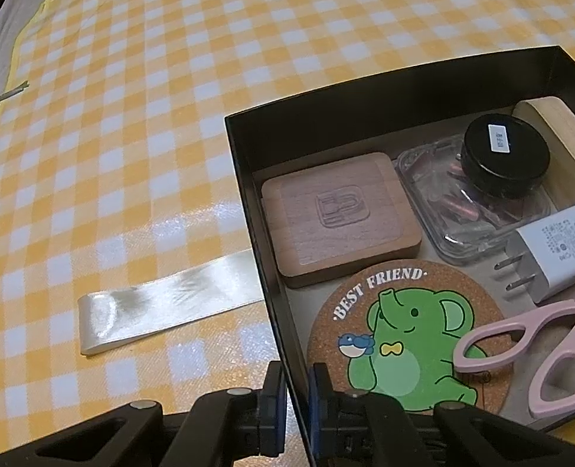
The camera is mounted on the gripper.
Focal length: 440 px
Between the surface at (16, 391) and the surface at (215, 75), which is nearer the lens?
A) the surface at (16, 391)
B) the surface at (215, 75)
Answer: A
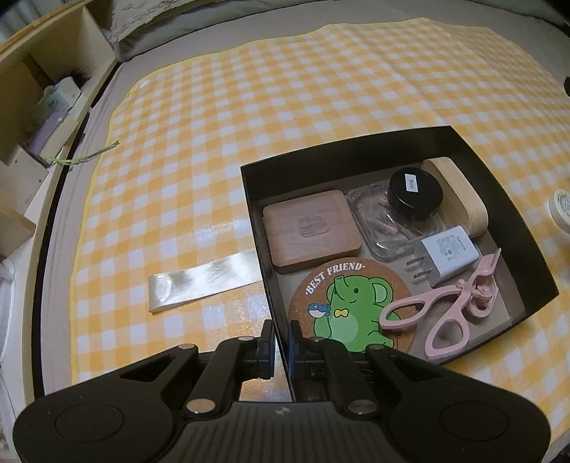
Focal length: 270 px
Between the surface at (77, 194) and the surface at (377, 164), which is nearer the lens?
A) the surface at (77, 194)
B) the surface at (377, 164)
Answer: B
